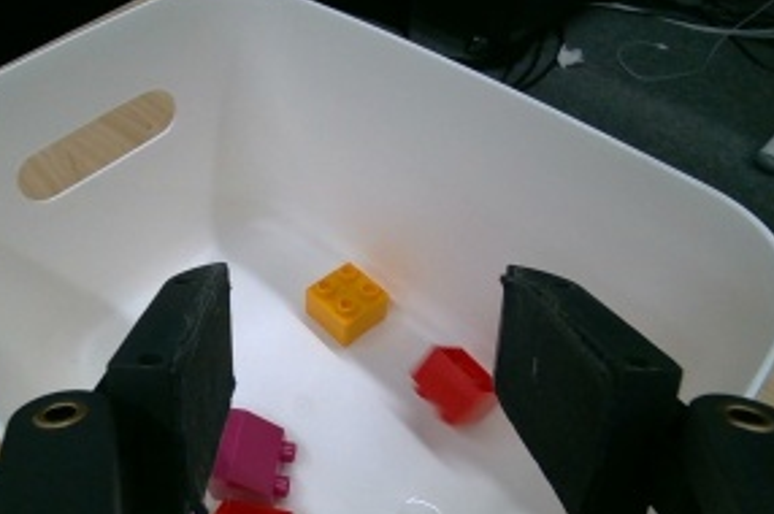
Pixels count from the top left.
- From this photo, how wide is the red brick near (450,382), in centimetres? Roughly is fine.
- 4 cm
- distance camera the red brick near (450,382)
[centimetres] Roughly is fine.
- 27 cm
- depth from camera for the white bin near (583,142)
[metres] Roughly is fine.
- 0.19 m
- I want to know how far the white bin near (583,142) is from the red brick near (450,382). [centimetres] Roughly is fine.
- 13 cm
